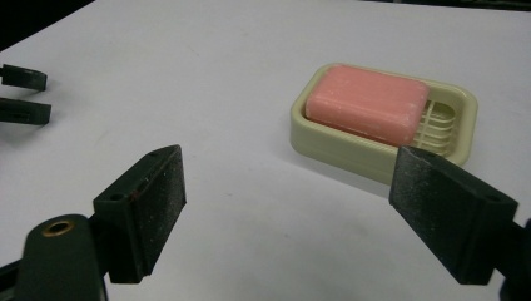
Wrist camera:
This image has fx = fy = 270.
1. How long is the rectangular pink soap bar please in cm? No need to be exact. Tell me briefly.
Somewhere around 7 centimetres.
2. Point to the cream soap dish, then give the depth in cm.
(456, 104), 20 centimetres
